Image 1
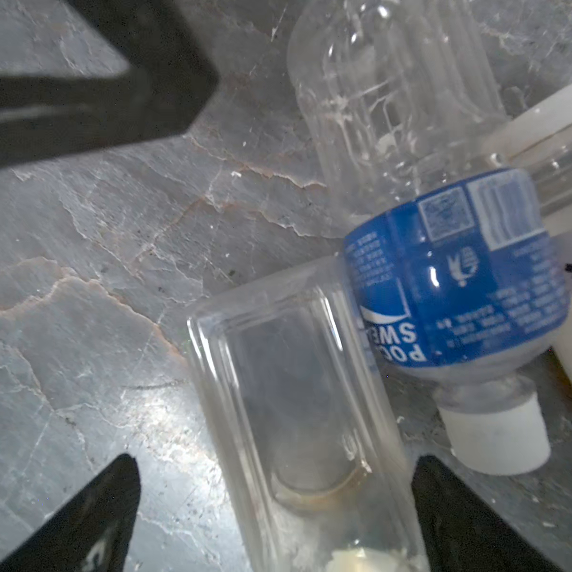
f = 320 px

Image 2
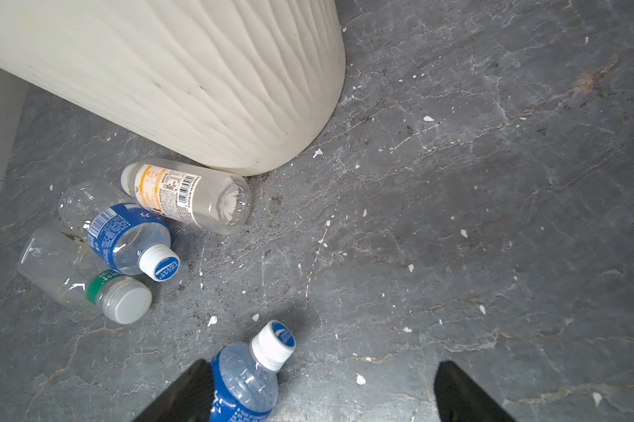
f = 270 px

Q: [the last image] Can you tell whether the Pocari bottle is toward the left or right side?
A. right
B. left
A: B
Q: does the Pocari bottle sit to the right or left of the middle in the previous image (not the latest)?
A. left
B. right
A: B
